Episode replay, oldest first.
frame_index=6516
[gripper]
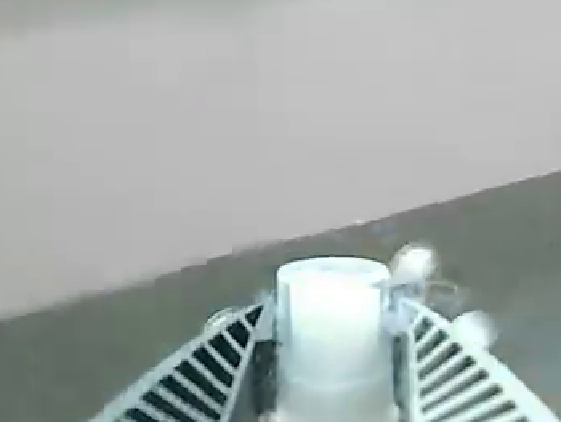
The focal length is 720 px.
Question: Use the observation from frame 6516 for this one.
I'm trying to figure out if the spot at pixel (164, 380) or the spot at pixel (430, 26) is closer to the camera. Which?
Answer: spot at pixel (164, 380)

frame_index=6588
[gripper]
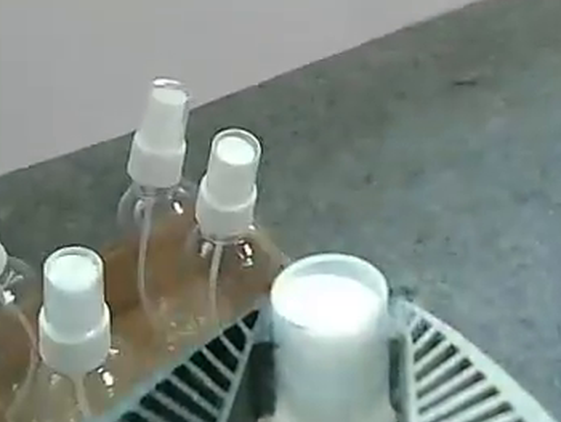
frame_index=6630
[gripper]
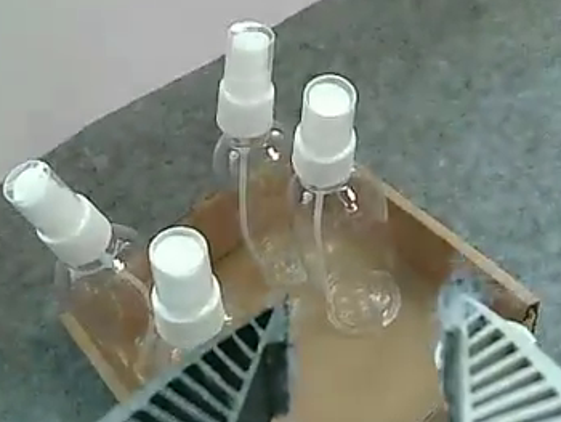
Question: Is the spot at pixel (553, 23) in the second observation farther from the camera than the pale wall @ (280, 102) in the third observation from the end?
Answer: Yes.

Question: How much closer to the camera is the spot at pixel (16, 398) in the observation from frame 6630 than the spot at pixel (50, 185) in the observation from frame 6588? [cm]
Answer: 12.0

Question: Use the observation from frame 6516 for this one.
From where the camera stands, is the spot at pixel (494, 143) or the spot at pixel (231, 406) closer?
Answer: spot at pixel (231, 406)

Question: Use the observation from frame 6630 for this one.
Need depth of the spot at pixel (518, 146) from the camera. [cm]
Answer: 39.5

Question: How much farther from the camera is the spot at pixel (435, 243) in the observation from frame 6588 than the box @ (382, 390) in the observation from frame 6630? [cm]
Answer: 10.3

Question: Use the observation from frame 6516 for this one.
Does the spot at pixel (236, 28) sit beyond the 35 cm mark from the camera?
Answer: Yes.

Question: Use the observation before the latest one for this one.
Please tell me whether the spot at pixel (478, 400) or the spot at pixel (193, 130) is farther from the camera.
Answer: spot at pixel (193, 130)

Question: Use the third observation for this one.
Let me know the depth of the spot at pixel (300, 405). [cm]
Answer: 33.0

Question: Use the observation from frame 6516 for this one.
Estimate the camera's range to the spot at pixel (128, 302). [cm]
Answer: 54.1

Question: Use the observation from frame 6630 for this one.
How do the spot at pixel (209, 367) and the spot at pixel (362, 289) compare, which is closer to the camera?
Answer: spot at pixel (209, 367)

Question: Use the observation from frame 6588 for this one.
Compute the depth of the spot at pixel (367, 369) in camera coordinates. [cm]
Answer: 12.5

